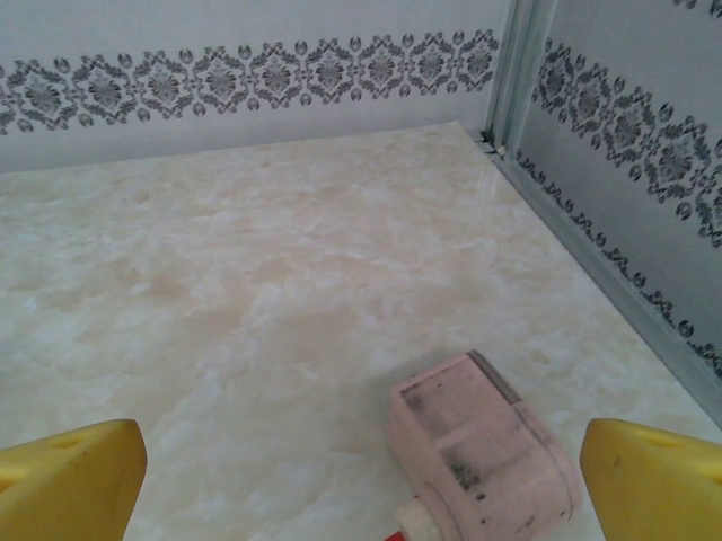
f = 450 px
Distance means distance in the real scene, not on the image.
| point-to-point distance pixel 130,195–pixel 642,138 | 48.2 cm |
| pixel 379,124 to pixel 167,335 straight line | 36.5 cm |
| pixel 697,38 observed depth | 32.3 cm |
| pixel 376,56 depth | 49.9 cm |
